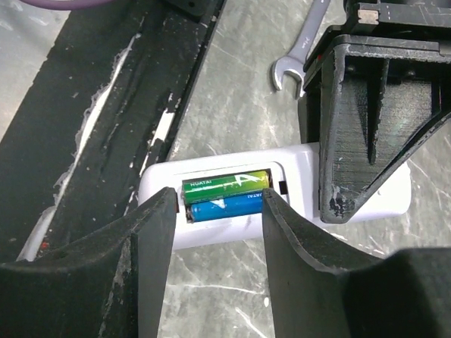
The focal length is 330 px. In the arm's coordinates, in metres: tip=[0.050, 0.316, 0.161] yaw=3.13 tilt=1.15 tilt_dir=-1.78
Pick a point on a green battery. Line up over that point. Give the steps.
Green battery: pixel (208, 189)
Where the gripper would land: (209, 197)
Offset right in the image ≈ -0.001 m
Offset up in the image ≈ 0.004 m
Image right, in the arm's axes = (cos(yaw), sin(yaw)) = (cos(3.13), sin(3.13)) = (-1.000, 0.012)
Image up, in the arm's axes = (-sin(yaw), cos(yaw)) = (-0.012, -1.000)
Move = offset right · image right + offset up · image up = -0.001 · (-1.000, 0.012) + 0.004 · (-0.012, -1.000) = (0.001, -0.004) m
Target = tip + move = (0.050, 0.316) + (0.001, -0.004) = (0.051, 0.312) m
Length of the move = √(0.001² + (-0.004)²) = 0.004 m
Lined up before the move (within 0.02 m)? 0.004 < 0.02, so yes
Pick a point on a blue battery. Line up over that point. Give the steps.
Blue battery: pixel (238, 205)
Where the gripper would land: (209, 197)
Offset right in the image ≈ 0.013 m
Offset up in the image ≈ -0.004 m
Image right, in the arm's axes = (cos(yaw), sin(yaw)) = (cos(3.13), sin(3.13)) = (-1.000, 0.012)
Image up, in the arm's axes = (-sin(yaw), cos(yaw)) = (-0.012, -1.000)
Move = offset right · image right + offset up · image up = 0.013 · (-1.000, 0.012) + (-0.004) · (-0.012, -1.000) = (-0.013, 0.004) m
Target = tip + move = (0.050, 0.316) + (-0.013, 0.004) = (0.037, 0.320) m
Length of the move = √((-0.013)² + 0.004²) = 0.014 m
Lined up before the move (within 0.02 m)? 0.014 < 0.02, so yes
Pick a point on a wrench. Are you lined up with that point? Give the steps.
Wrench: pixel (289, 64)
Where the gripper would land: (209, 197)
Offset right in the image ≈ 0.141 m
Offset up in the image ≈ 0.168 m
Image right, in the arm's axes = (cos(yaw), sin(yaw)) = (cos(3.13), sin(3.13)) = (-1.000, 0.012)
Image up, in the arm's axes = (-sin(yaw), cos(yaw)) = (-0.012, -1.000)
Move = offset right · image right + offset up · image up = 0.141 · (-1.000, 0.012) + 0.168 · (-0.012, -1.000) = (-0.143, -0.166) m
Target = tip + move = (0.050, 0.316) + (-0.143, -0.166) = (-0.093, 0.150) m
Length of the move = √((-0.143)² + (-0.166)²) = 0.219 m
Lined up (within 0.02 m)? 0.219 ≥ 0.02, so no
